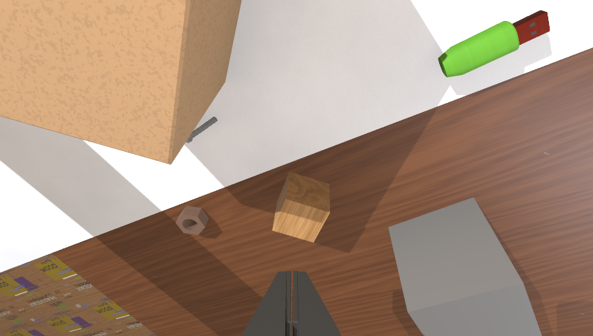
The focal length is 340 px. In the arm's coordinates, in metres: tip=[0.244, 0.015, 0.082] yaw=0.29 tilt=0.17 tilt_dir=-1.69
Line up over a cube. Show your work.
Cube: pixel (302, 207)
Where the gripper would land: (298, 213)
Offset right in the image ≈ 0.002 m
Offset up in the image ≈ 0.004 m
Image right, in the arm's axes = (cos(yaw), sin(yaw)) = (cos(0.29), sin(0.29)) = (0.958, 0.286)
Image up, in the arm's axes = (-sin(yaw), cos(yaw)) = (-0.286, 0.958)
Move = offset right * image right + offset up * image up = 0.002 * (0.958, 0.286) + 0.004 * (-0.286, 0.958) = (0.001, 0.004) m
New position = tip + move = (0.244, 0.015) + (0.001, 0.004) = (0.245, 0.019) m
Distance to move = sqrt(0.001^2 + 0.004^2) = 0.004 m
Lined up before moving (within 0.02 m)? 0.004 < 0.02, so yes
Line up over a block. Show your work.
Block: pixel (460, 276)
Where the gripper would land: (298, 213)
Offset right in the image ≈ 0.081 m
Offset up in the image ≈ -0.016 m
Image right, in the arm's axes = (cos(yaw), sin(yaw)) = (cos(0.29), sin(0.29)) = (0.958, 0.286)
Image up, in the arm's axes = (-sin(yaw), cos(yaw)) = (-0.286, 0.958)
Move = offset right * image right + offset up * image up = 0.081 * (0.958, 0.286) + (-0.016) * (-0.286, 0.958) = (0.082, 0.008) m
New position = tip + move = (0.244, 0.015) + (0.082, 0.008) = (0.326, 0.023) m
Distance to move = sqrt(0.082^2 + 0.008^2) = 0.082 m
Lined up before moving (within 0.02 m)? 0.082 >= 0.02, so no
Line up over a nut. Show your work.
Nut: pixel (191, 225)
Where the gripper would land: (298, 213)
Offset right in the image ≈ -0.069 m
Offset up in the image ≈ -0.034 m
Image right, in the arm's axes = (cos(yaw), sin(yaw)) = (cos(0.29), sin(0.29)) = (0.958, 0.286)
Image up, in the arm's axes = (-sin(yaw), cos(yaw)) = (-0.286, 0.958)
Move = offset right * image right + offset up * image up = -0.069 * (0.958, 0.286) + (-0.034) * (-0.286, 0.958) = (-0.056, -0.052) m
New position = tip + move = (0.244, 0.015) + (-0.056, -0.052) = (0.188, -0.037) m
Distance to move = sqrt((-0.056)^2 + (-0.052)^2) = 0.076 m
Lined up before moving (within 0.02 m)? 0.076 >= 0.02, so no
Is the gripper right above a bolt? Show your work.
Bolt: pixel (201, 129)
Where the gripper would land: (298, 213)
Offset right in the image ≈ -0.052 m
Offset up in the image ≈ 0.038 m
Image right, in the arm's axes = (cos(yaw), sin(yaw)) = (cos(0.29), sin(0.29)) = (0.958, 0.286)
Image up, in the arm's axes = (-sin(yaw), cos(yaw)) = (-0.286, 0.958)
Move = offset right * image right + offset up * image up = -0.052 * (0.958, 0.286) + 0.038 * (-0.286, 0.958) = (-0.061, 0.022) m
New position = tip + move = (0.244, 0.015) + (-0.061, 0.022) = (0.183, 0.037) m
Distance to move = sqrt((-0.061)^2 + 0.022^2) = 0.065 m
Lined up (within 0.02 m)? 0.065 >= 0.02, so no
